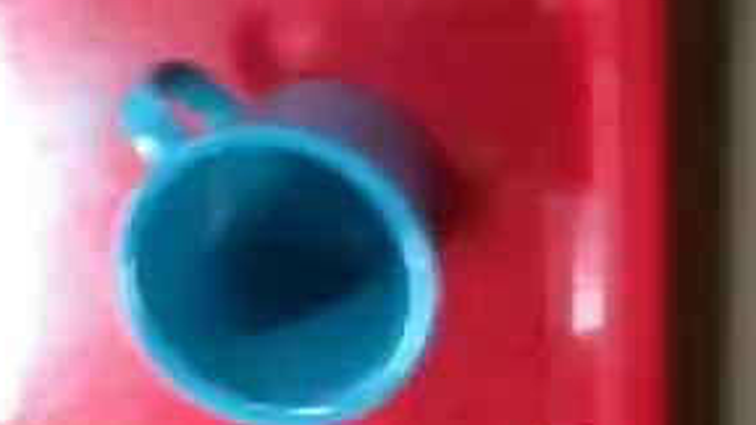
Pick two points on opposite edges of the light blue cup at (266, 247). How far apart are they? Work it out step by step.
Physical size ≈ 7.5 cm
Edges: (119, 242), (437, 254)
Apparent size = sqrt((437 - 119)^2 + (254 - 242)^2) = 318 px
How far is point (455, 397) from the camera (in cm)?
31.0
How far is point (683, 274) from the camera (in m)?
0.287
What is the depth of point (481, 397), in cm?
30.8
